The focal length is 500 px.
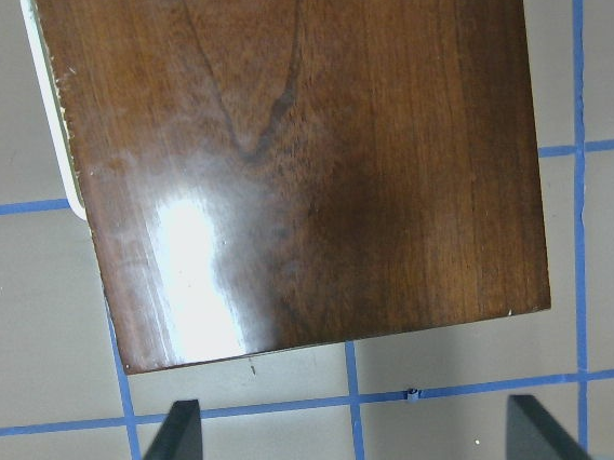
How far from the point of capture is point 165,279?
0.29m

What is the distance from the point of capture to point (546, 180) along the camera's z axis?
1.613 ft

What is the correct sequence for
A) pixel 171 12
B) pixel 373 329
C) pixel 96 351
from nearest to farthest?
pixel 171 12
pixel 373 329
pixel 96 351

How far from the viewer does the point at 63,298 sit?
0.52 metres

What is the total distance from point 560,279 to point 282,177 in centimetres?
35.9

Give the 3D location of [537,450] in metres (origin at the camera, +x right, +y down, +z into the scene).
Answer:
(0.057, 0.055, 0.124)

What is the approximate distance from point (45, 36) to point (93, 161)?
0.07 meters

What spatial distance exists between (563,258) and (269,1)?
0.39 m

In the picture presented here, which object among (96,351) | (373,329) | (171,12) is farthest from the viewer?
(96,351)

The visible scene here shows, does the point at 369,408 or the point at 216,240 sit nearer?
the point at 216,240

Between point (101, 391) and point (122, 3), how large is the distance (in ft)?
1.34

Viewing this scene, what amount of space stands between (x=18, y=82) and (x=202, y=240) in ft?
1.07

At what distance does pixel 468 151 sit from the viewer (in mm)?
283

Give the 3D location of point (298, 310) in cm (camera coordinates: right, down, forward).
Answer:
(-0.5, 4.8, 29.8)

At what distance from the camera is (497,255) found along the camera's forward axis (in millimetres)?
292

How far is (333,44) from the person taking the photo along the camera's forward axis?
274mm

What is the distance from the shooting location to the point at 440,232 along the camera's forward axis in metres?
0.29

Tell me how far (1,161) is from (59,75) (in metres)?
0.28

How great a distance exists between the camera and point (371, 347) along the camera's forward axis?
0.52m

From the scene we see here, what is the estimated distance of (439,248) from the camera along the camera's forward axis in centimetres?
29.2

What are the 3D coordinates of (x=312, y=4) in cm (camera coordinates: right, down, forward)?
(0.3, -12.2, 27.1)

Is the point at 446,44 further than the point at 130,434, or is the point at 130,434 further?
the point at 130,434
